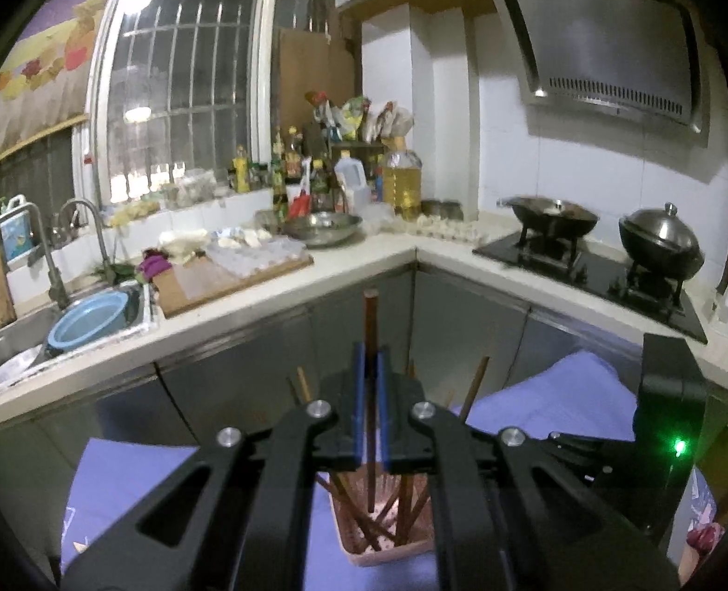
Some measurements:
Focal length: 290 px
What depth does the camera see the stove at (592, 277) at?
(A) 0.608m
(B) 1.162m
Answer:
(A)
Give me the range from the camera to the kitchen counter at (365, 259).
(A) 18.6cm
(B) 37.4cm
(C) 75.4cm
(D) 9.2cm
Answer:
(C)
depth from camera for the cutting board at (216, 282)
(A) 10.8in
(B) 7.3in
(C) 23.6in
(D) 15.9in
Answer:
(C)
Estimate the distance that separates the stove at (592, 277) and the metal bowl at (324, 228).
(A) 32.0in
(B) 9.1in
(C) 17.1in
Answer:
(A)
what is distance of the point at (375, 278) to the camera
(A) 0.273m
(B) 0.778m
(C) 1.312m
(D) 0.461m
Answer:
(B)
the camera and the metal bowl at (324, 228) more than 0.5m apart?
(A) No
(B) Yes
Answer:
(B)
